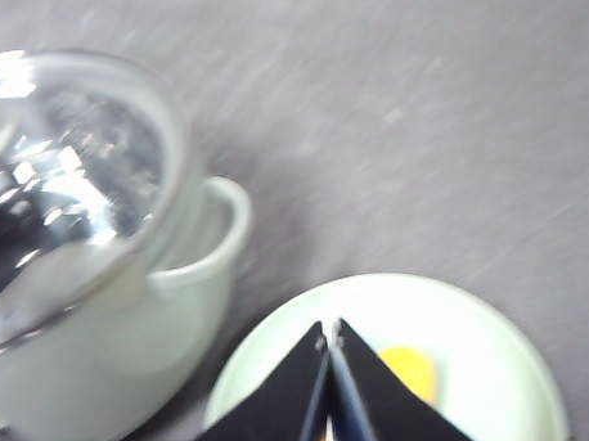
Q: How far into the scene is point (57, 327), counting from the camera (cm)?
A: approx. 26.7 cm
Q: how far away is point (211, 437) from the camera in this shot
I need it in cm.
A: approx. 8.3 cm
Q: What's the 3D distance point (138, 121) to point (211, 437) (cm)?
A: approx. 32.8 cm
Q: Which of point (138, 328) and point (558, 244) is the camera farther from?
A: point (558, 244)
